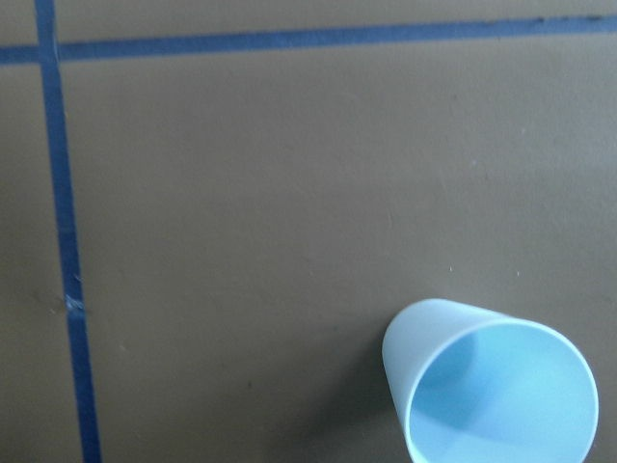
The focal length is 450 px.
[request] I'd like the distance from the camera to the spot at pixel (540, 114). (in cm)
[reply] roughly 24.2 cm
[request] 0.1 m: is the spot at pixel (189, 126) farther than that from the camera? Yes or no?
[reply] yes
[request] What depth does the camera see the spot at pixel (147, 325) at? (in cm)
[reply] roughly 23.2 cm
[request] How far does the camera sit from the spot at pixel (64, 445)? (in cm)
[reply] roughly 23.3 cm
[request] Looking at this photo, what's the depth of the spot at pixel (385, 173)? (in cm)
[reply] roughly 23.7 cm
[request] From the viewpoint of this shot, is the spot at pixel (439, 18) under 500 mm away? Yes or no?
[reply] yes
